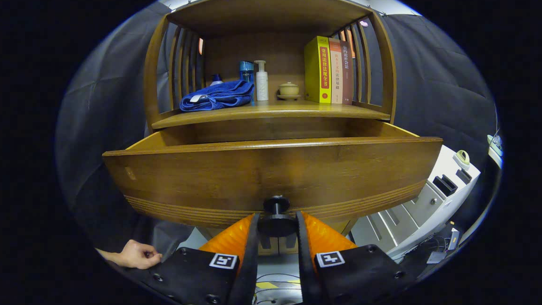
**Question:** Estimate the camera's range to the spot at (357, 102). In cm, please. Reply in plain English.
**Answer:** It's about 45.2 centimeters away.

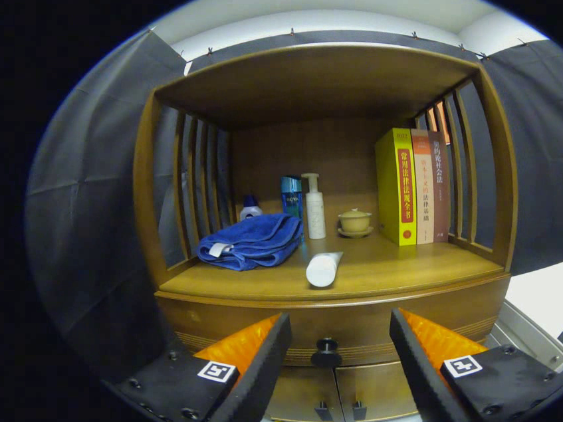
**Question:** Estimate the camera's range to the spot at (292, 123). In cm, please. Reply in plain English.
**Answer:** It's about 66.3 centimeters away.

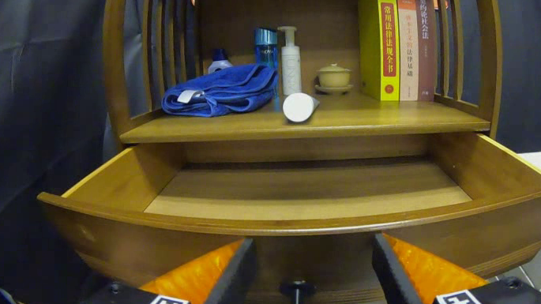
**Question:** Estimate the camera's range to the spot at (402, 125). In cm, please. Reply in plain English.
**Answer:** It's about 28.8 centimeters away.

